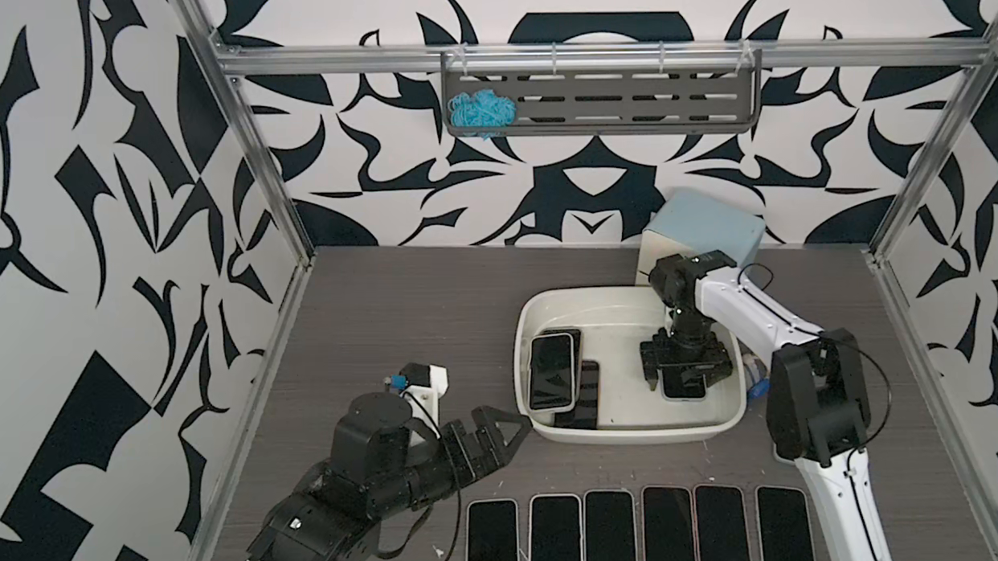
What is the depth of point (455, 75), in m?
0.941
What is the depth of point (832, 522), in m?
0.658
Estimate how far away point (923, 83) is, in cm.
99.4
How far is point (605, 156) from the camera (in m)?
1.101
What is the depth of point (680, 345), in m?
0.912
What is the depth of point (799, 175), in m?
1.142
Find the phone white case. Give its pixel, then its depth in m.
(555, 520), 0.877 m
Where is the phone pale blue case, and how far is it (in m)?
(492, 527), 0.868 m
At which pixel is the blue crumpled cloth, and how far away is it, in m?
(484, 110), 0.923 m
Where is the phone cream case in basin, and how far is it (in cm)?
(552, 356), 106.1 cm
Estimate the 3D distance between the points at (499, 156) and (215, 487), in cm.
72.4
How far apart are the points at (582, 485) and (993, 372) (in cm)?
67.3
